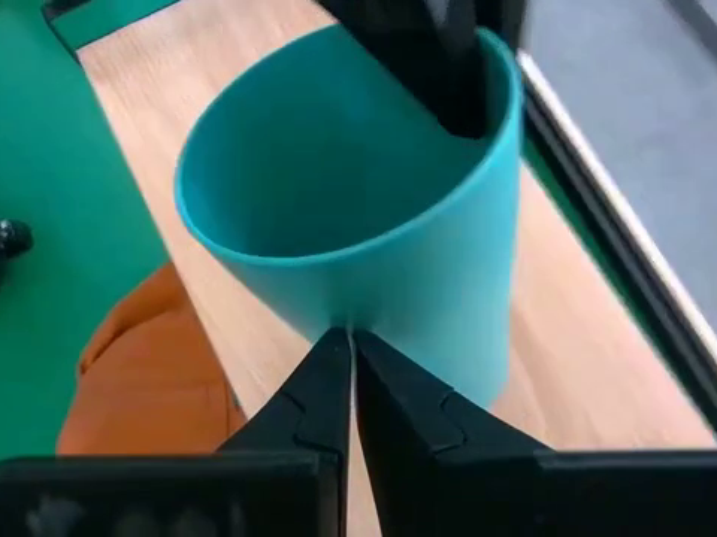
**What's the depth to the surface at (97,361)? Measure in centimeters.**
I'd estimate 35.7 centimeters.

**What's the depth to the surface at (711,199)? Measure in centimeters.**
I'd estimate 127.9 centimeters.

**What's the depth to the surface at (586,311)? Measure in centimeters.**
I'd estimate 25.0 centimeters.

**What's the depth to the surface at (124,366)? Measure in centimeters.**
I'd estimate 35.7 centimeters.

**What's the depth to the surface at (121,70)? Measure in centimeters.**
I'd estimate 27.8 centimeters.

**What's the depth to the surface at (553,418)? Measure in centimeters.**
I'd estimate 23.6 centimeters.

